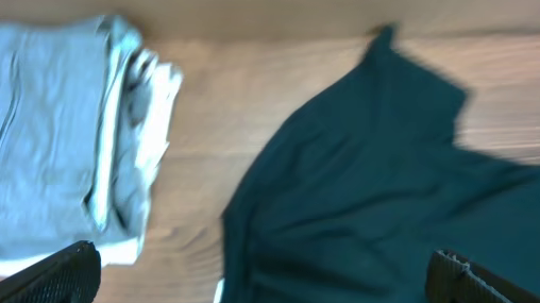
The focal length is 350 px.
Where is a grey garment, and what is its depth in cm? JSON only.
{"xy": [16, 76], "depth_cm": 33.2}
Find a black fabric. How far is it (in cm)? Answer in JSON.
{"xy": [364, 195], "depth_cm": 40.5}
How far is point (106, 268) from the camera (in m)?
0.395
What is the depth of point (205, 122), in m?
0.442
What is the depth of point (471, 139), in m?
0.421
